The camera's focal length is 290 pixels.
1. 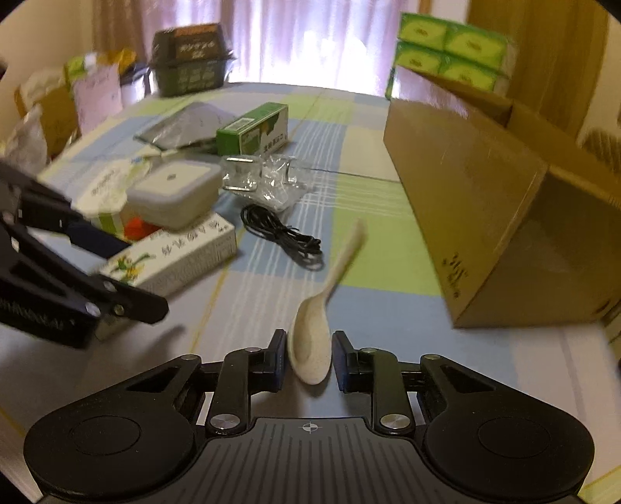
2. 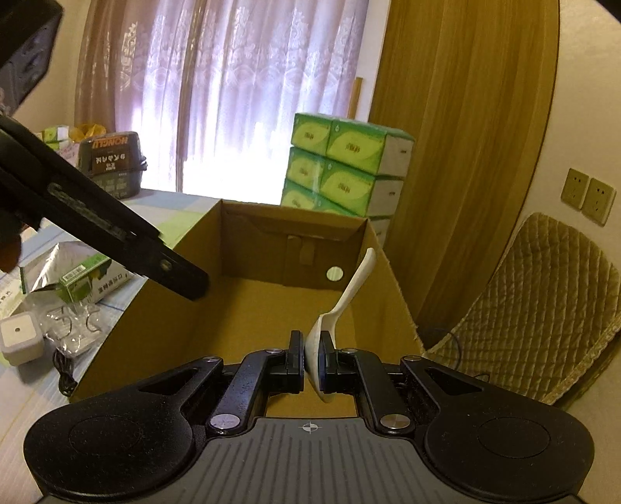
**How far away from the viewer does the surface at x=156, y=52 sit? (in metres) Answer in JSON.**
{"value_m": 1.104}

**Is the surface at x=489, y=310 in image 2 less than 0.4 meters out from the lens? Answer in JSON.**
{"value": false}

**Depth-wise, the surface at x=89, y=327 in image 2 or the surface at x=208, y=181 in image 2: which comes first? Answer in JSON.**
{"value": "surface at x=89, y=327 in image 2"}

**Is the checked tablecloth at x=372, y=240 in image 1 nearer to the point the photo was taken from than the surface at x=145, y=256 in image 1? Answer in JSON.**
{"value": false}

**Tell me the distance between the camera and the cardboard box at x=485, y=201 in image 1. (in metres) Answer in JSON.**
{"value_m": 0.146}

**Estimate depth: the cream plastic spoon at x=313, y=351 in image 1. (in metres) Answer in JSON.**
{"value_m": 0.153}

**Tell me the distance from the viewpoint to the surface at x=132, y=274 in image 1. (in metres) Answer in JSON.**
{"value_m": 0.161}

